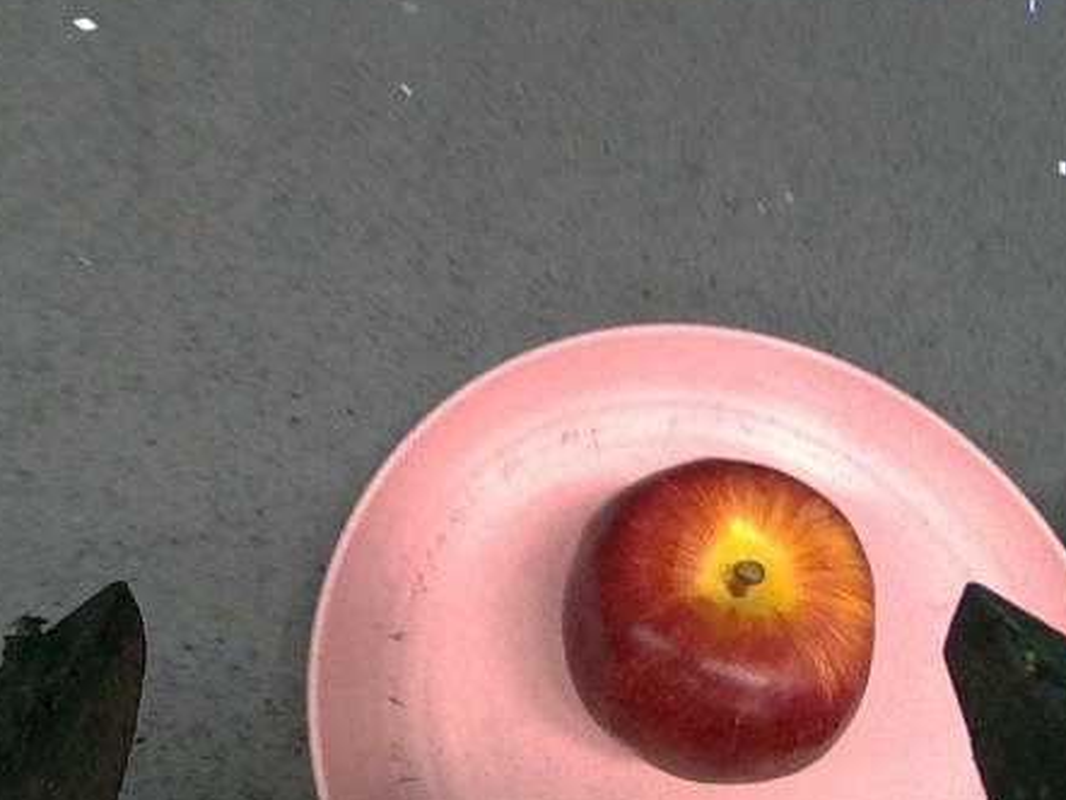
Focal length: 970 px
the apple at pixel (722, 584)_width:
72 mm.
